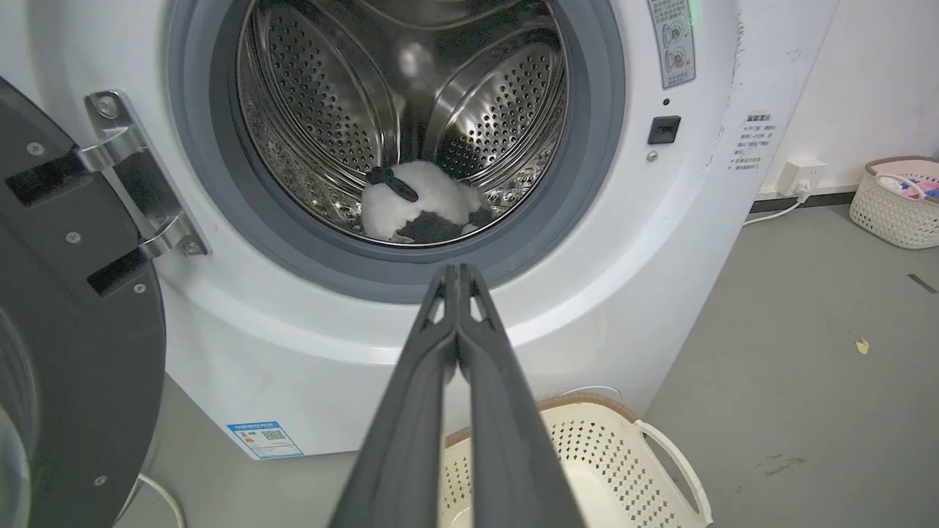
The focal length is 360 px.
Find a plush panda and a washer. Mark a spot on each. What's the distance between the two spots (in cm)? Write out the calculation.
Plush panda: pixel (422, 207), depth ≈ 45.3 cm
Washer: pixel (620, 184), depth ≈ 31.5 cm
Gap across the image ≈ 19.2 cm
Depth gap = 45.3 − 31.5 = 13.8 cm
Straight-line distance = √(gap across the image² + depth gap²) = √(19.2² + 13.8²) = 23.6 cm
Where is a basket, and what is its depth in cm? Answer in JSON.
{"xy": [627, 493], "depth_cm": 46.3}
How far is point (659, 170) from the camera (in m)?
0.31
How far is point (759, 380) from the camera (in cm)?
61.6
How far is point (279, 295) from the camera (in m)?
0.36
